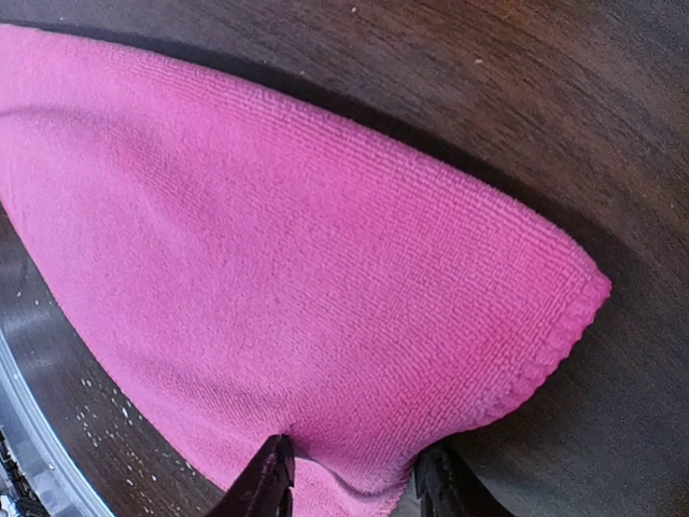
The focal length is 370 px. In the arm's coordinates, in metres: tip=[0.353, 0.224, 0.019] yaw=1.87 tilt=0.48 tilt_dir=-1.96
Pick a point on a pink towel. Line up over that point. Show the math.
Pink towel: at (271, 269)
Spot straight below the gripper: (363, 440)
Error right in the picture ≈ -0.027 m
Error up in the picture ≈ 0.050 m
Picture right, in the arm's axes = (cos(yaw), sin(yaw)) = (cos(1.87), sin(1.87)) = (-0.295, 0.956)
Picture up, in the arm's axes = (-sin(yaw), cos(yaw)) = (-0.956, -0.295)
Move = error right · picture right + error up · picture up = -0.027 · (-0.295, 0.956) + 0.050 · (-0.956, -0.295) = (-0.040, -0.041) m
Target = tip + move = (0.353, 0.224) + (-0.040, -0.041) = (0.313, 0.183) m
Distance to move = √((-0.040)² + (-0.041)²) = 0.057 m
Lined up to begin with (within 0.02 m)? 0.057 ≥ 0.02, so no
